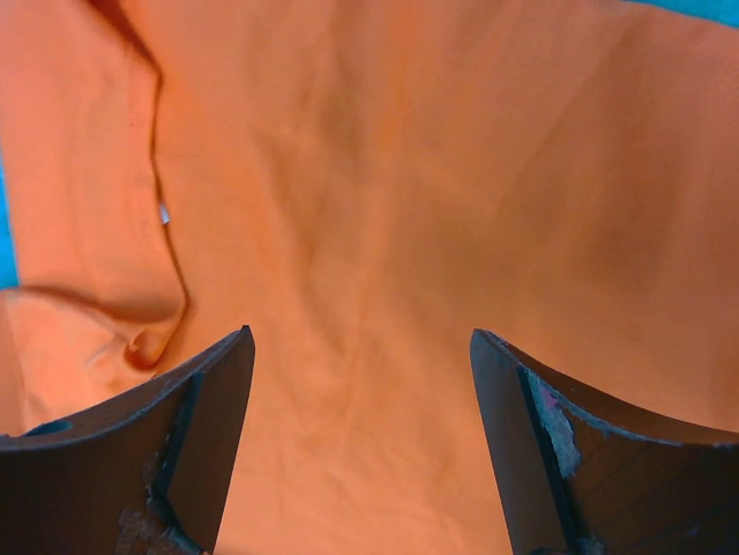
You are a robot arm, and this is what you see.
Query: How far into the scene is the small white tag at pixel (x=164, y=214), counting from the camera? Write numbers in words.
Result: Ten inches.
Query: Could you estimate how far the point at (x=555, y=318) is from the camera? Write numbers in words.
Result: Seven inches.
Query: Range to the point at (x=57, y=65)? Write numbers in words.
Result: Ten inches.
Query: Depth reading at the point at (x=723, y=145)? Write numbers in words.
Result: Six inches.
Query: Is the point at (x=146, y=486) out past 2 inches from the camera?
Result: Yep.
Query: Which of the point at (x=617, y=281) and the point at (x=441, y=354) is at the front, depth-wise?
Result: The point at (x=617, y=281).
